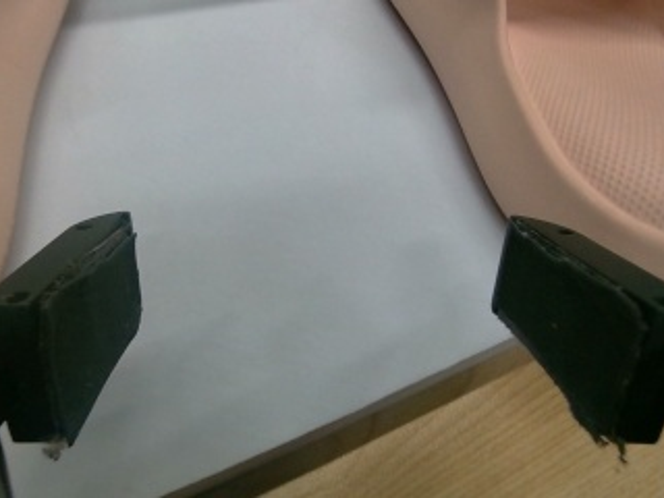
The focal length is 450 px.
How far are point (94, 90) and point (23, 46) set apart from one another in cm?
2.8

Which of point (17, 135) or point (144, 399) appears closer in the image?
point (144, 399)

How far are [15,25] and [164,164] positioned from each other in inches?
2.75

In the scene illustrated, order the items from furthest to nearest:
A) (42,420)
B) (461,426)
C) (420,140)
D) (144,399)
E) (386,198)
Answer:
(420,140) > (386,198) > (461,426) > (144,399) > (42,420)

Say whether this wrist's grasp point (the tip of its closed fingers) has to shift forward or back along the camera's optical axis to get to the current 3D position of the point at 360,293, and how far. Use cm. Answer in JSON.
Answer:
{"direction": "forward", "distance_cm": 2.9}

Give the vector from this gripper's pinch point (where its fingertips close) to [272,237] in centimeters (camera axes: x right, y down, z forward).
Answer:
(-1.3, 0.1, 3.6)

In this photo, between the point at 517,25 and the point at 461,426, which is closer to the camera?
the point at 461,426

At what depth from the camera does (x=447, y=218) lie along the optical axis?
0.16 m

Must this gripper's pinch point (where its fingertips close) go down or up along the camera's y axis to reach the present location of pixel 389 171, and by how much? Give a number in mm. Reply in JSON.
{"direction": "up", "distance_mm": 24}

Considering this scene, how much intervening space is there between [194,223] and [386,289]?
6.4 centimetres

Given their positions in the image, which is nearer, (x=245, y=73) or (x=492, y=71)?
(x=492, y=71)

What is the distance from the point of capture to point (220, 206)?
147 millimetres

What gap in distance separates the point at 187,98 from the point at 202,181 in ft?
0.15

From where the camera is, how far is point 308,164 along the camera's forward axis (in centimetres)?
16.4

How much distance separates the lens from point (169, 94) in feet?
0.58

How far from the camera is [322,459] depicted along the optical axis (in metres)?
0.12

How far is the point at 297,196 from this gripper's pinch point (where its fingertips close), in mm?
50

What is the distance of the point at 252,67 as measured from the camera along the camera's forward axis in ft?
0.63

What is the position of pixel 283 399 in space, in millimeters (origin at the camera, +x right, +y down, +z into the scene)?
(-13, 39, 115)

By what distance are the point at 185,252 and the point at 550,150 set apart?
0.12 meters

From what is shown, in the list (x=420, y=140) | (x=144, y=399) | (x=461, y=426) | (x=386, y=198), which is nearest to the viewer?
(x=144, y=399)

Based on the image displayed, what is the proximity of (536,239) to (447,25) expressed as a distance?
0.444ft

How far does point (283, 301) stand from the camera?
5.14 inches

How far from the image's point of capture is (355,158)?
170mm

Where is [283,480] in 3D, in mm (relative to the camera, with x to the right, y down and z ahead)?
(-13, 59, 113)

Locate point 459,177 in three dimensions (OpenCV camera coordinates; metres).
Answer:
(0.047, -0.027, 0.173)

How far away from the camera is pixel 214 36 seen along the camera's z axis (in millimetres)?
203
